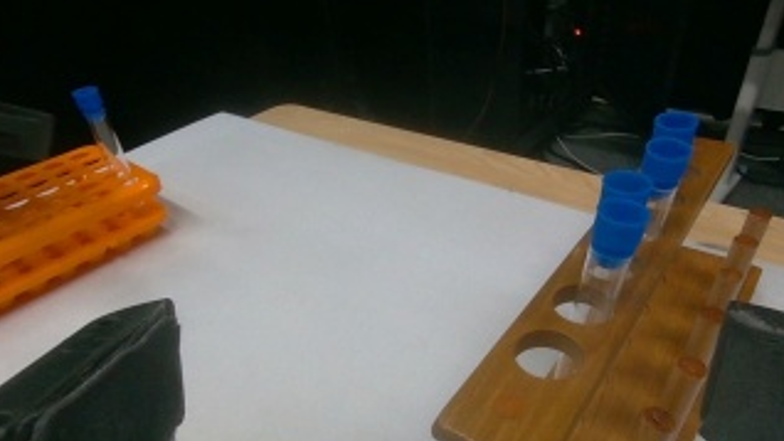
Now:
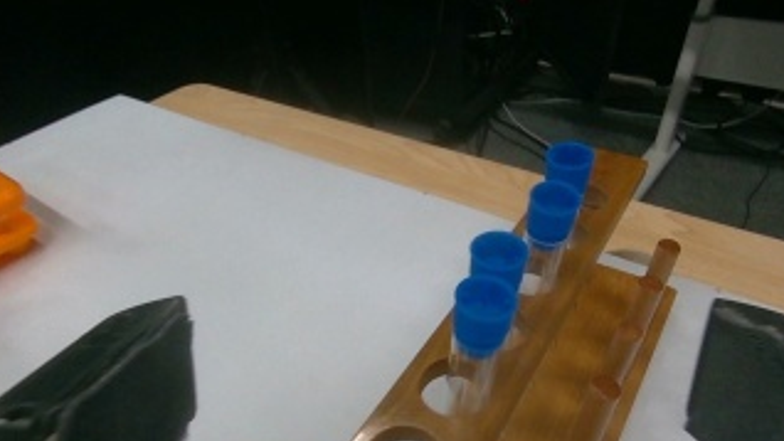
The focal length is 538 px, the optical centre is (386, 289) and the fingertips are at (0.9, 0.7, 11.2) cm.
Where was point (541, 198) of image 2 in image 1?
[657, 149]
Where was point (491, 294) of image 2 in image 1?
[625, 212]
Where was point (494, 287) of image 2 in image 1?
[627, 205]
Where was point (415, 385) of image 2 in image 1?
[549, 302]
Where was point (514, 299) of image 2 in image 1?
[644, 214]
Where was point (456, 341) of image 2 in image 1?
[593, 253]
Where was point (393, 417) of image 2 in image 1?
[533, 324]
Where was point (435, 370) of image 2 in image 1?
[563, 295]
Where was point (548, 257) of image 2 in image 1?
[659, 203]
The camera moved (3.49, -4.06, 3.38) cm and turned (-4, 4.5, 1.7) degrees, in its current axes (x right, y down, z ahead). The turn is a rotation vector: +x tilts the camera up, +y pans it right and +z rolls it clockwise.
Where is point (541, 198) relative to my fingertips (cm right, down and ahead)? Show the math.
In image 1: (657, 149)
Lens distortion: small
With the camera's turn undone = (657, 149) rotated by (4, -4.5, -1.7) degrees = (606, 107)
Shift in y = 107 - 198 = -91 px
Pixels from centre = 107 - 289 = -182 px
Depth = (focal length * move down - pixels from centre * move ahead) / shift = (538 * (-4.06) - (-182) * 3.38) / (-91) = (-2184.28 - (-615.16)) / (-91) = -1569.12 / (-91) = 17.2 cm
Right of the camera = (x - centre x) * depth / focal length = (541 - 386) * 17.2 / 538 = 5.0 cm
Down from the camera = (y - centre y) * depth / focal length = (198 - 289) * 17.2 / 538 = -2.9 cm
Offset = (right, down, depth) - fingertips = (5.0, -2.9, 17.2) - (0.9, 0.7, 11.2) = (4.1, -3.6, 6.0) cm
Would closing now pinch that exact spot? no
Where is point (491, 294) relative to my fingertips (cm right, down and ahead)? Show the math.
In image 1: (625, 212)
Lens distortion: small
With the camera's turn undone = (625, 212) rotated by (4, -4.5, -1.7) degrees = (576, 170)
Shift in y = 170 - 294 = -124 px
Pixels from centre = 170 - 289 = -119 px
Depth = (focal length * move down - pixels from centre * move ahead) / shift = (538 * (-4.06) - (-119) * 3.38) / (-124) = (-2184.28 - (-402.22)) / (-124) = -1782.06 / (-124) = 14.4 cm
Right of the camera = (x - centre x) * depth / focal length = (491 - 386) * 14.4 / 538 = 2.8 cm
Down from the camera = (y - centre y) * depth / focal length = (294 - 289) * 14.4 / 538 = 0.1 cm
Offset = (right, down, depth) - fingertips = (2.8, 0.1, 14.4) - (0.9, 0.7, 11.2) = (1.9, -0.6, 3.2) cm
Would closing now pinch that exact spot? no
